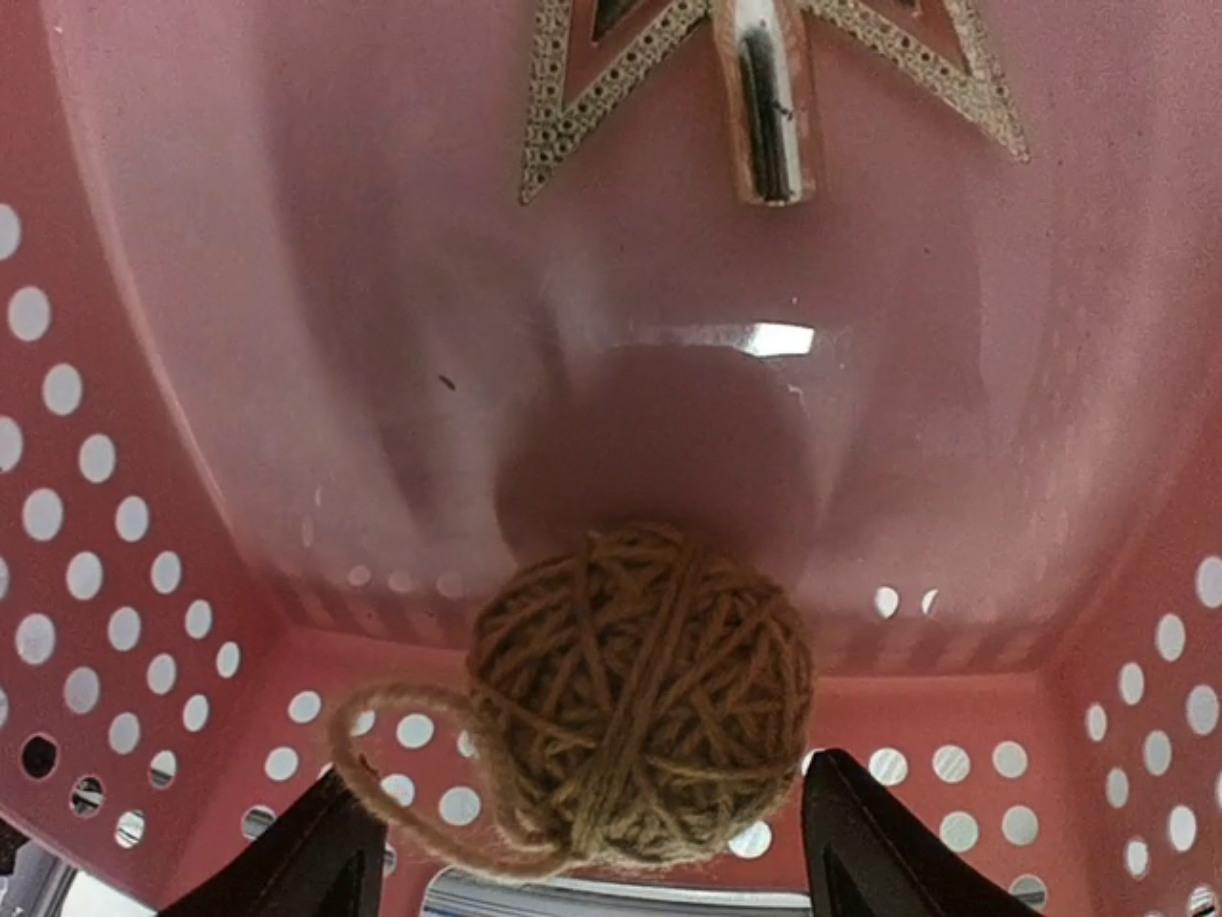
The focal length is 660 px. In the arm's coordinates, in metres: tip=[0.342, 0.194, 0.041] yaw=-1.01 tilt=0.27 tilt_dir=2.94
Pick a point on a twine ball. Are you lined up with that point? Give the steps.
Twine ball: pixel (642, 686)
Where the gripper would land: (593, 794)
Gap right in the image ≈ 0.006 m
Gap up in the image ≈ 0.026 m
Image right, in the arm's axes = (cos(yaw), sin(yaw)) = (cos(-1.01), sin(-1.01)) = (0.532, -0.847)
Image up, in the arm's axes = (-sin(yaw), cos(yaw)) = (0.847, 0.532)
Move = gap right × image right + gap up × image up = 0.006 × (0.532, -0.847) + 0.026 × (0.847, 0.532) = (0.025, 0.009) m
Target = tip + move = (0.342, 0.194) + (0.025, 0.009) = (0.367, 0.203) m
Length of the move = √(0.025² + 0.009²) = 0.027 m
Lined up (within 0.02 m)? 0.027 ≥ 0.02, so no
